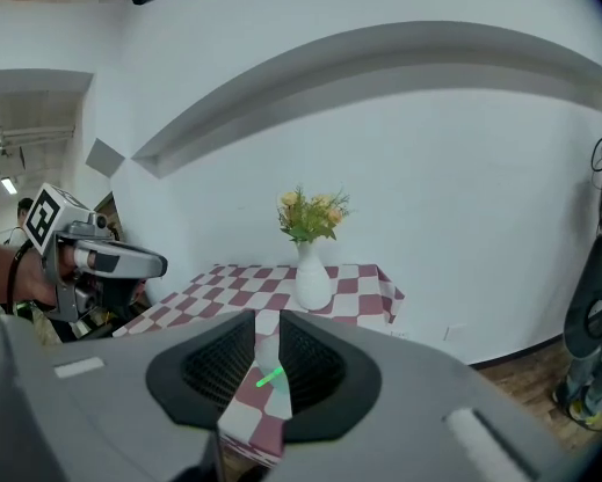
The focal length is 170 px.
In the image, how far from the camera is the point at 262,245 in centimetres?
77.2

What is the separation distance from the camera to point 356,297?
50.7 centimetres

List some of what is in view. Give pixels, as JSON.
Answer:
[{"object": "green stick", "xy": [270, 375]}]

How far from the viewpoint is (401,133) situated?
48.0 centimetres

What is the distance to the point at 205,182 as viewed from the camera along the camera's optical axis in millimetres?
744

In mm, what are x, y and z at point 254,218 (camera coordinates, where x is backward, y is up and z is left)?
(-736, 98, 201)

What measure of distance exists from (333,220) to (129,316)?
1280 millimetres

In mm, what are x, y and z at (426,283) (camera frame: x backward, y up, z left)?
(-627, -169, -492)

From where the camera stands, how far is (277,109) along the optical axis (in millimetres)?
545

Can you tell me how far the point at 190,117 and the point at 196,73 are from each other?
18.5 centimetres

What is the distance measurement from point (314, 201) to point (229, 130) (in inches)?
22.05

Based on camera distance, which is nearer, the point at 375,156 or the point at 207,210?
the point at 375,156

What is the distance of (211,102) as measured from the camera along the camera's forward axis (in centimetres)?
48.7

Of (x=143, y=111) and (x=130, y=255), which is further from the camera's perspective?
(x=143, y=111)

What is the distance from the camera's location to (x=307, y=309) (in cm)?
48.8

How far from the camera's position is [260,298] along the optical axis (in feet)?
1.873

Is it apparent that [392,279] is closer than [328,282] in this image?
No

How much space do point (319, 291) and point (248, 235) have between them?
1.504ft
